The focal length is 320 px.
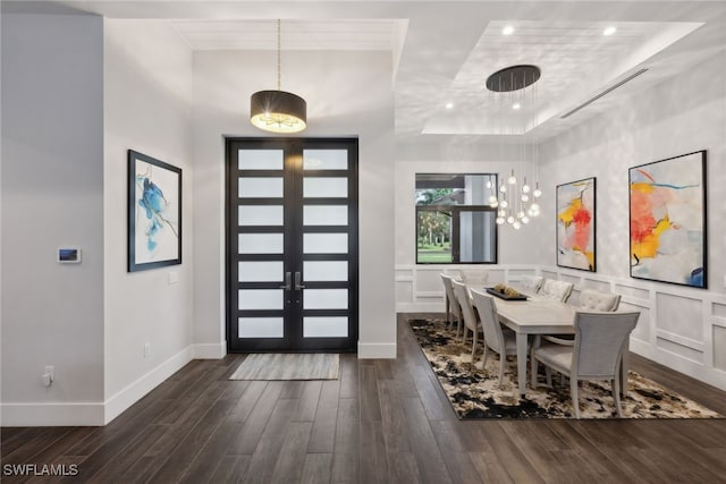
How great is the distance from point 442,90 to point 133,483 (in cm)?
448

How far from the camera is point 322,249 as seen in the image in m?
4.09

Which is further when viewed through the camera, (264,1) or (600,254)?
(600,254)

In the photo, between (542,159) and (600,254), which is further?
(542,159)

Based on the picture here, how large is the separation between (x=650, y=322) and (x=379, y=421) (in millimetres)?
3637

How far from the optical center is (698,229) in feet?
11.0

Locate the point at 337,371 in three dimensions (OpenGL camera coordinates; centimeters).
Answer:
(-28, -143, -354)

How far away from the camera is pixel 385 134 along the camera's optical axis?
391 centimetres

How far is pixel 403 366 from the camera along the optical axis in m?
3.67

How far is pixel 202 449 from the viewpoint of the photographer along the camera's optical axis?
223cm

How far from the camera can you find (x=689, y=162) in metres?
3.43

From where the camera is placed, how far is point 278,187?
4082 millimetres

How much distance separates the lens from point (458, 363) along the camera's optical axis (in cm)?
374

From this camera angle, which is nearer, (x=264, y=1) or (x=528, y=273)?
(x=264, y=1)

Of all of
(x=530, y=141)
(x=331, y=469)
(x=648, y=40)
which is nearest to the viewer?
(x=331, y=469)

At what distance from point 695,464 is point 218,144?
16.6 ft

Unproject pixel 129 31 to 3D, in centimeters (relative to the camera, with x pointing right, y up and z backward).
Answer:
(-205, 186, -282)

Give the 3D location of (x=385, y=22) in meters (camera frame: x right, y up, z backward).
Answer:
(0.24, 2.38, -3.47)

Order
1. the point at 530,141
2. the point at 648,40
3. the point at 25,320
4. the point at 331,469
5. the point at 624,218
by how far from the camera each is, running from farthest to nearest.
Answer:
1. the point at 530,141
2. the point at 624,218
3. the point at 648,40
4. the point at 25,320
5. the point at 331,469

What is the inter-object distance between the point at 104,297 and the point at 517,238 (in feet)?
21.1

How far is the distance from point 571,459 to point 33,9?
5.08 metres

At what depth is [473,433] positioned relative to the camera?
2.40 metres

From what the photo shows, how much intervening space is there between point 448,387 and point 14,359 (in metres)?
3.63
